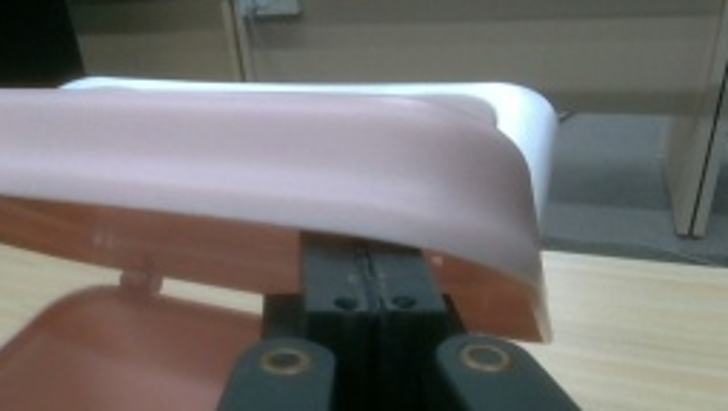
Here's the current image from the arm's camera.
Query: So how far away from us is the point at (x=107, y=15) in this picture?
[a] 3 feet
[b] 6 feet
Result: [b] 6 feet
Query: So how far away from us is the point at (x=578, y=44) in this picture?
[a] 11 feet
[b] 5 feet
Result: [b] 5 feet
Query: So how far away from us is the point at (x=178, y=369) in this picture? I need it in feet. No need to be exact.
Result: 1 foot
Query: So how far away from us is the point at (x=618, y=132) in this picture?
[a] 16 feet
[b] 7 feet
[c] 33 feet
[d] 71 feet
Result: [b] 7 feet
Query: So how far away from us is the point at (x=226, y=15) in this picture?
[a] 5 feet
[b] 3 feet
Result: [a] 5 feet
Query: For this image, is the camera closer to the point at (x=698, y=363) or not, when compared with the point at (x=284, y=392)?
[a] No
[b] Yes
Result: [a] No
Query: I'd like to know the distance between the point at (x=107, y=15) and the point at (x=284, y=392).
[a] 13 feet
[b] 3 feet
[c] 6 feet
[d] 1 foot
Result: [c] 6 feet
